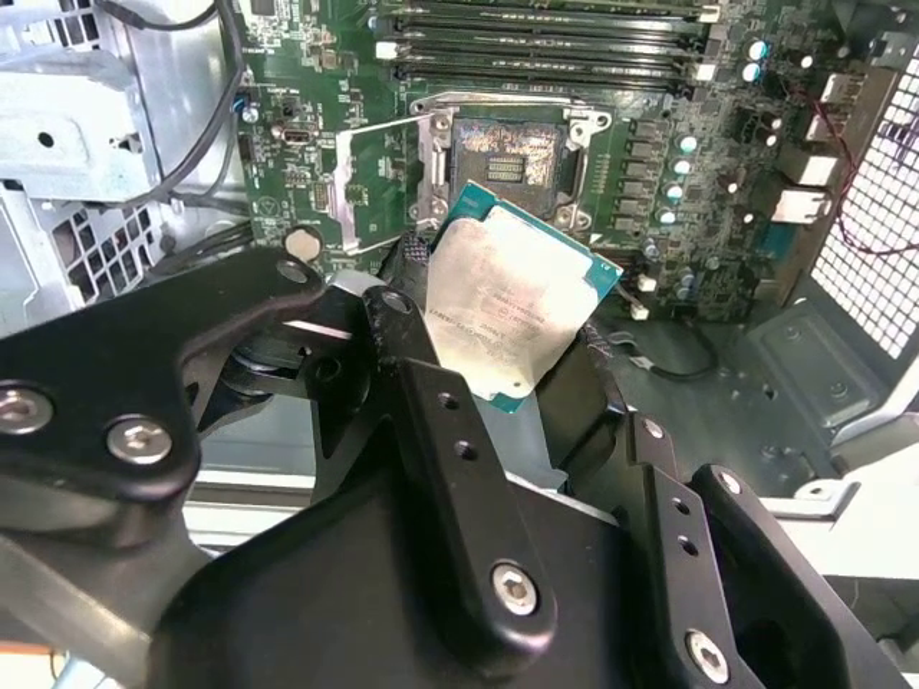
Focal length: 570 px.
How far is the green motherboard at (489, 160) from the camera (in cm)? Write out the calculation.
Actual span: about 30.2 cm
Endpoints: (243, 160), (839, 160)
Span in pixels = 839 - 243 = 596 px
Distance from the camera = focal length * actual span / span in pixels = 570 * 30.2 / 596 = 28.9 cm
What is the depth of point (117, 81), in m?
0.215
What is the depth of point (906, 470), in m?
0.227
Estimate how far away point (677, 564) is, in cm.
7.9
